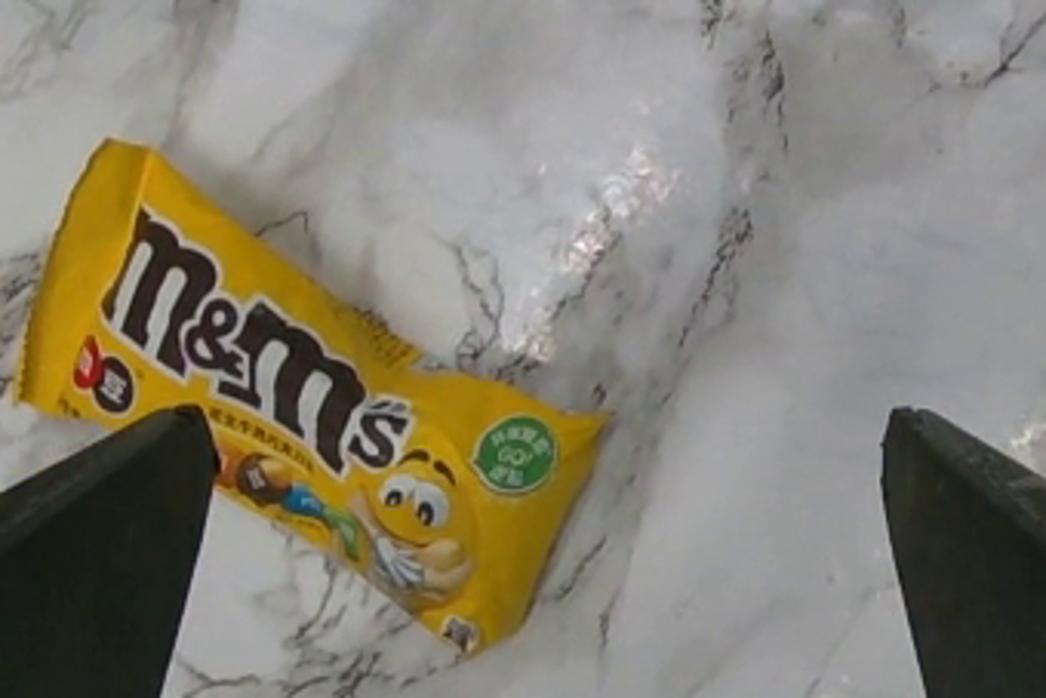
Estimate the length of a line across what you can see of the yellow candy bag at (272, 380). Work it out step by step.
True span ≈ 12.4 cm
Endpoints: (49, 253), (554, 541)
Span in pixels = sqrt((554 - 49)^2 + (541 - 253)^2) = 581 px
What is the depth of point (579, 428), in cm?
23.5
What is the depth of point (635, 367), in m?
0.25
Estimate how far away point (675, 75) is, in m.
0.25
